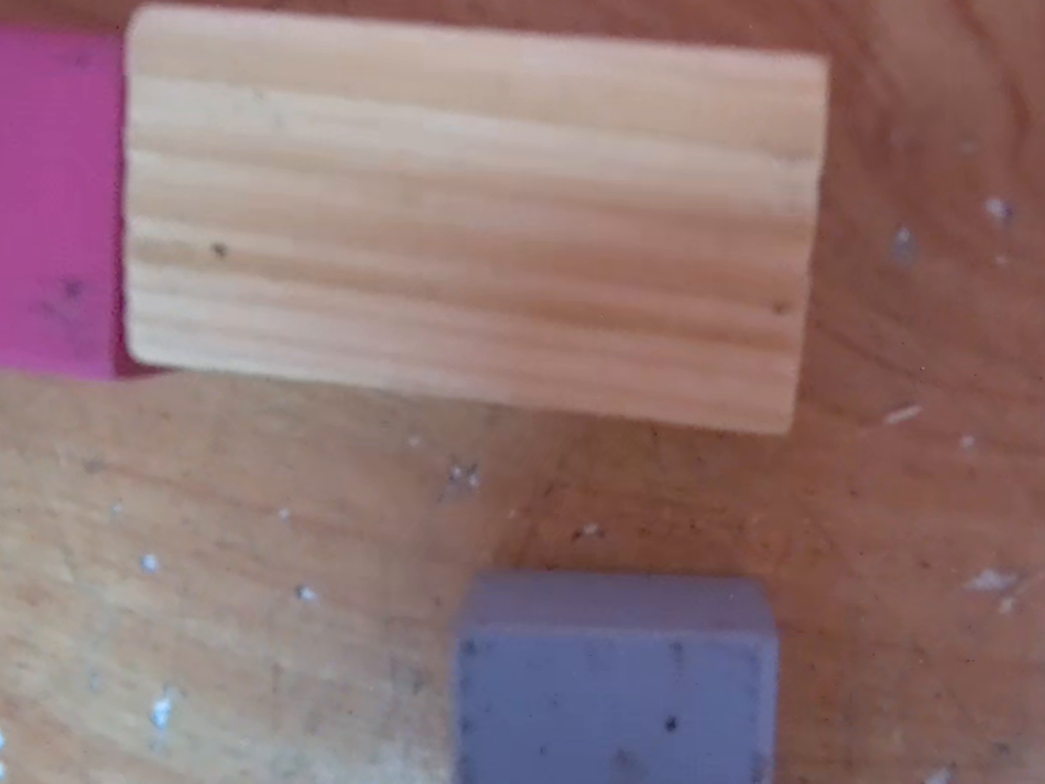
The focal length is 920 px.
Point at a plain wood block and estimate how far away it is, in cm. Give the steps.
Pixel: (455, 213)
Edge pixels: (127, 191), (811, 245)
Span in pixels = sqrt((811 - 127)^2 + (245 - 191)^2) = 686 px
True span: about 6.0 cm
Depth = focal length * true span / span in pixels = 920 * 6.0 / 686 = 8.0 cm
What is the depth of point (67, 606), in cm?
10.5
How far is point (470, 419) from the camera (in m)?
0.096
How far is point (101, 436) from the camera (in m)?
0.102
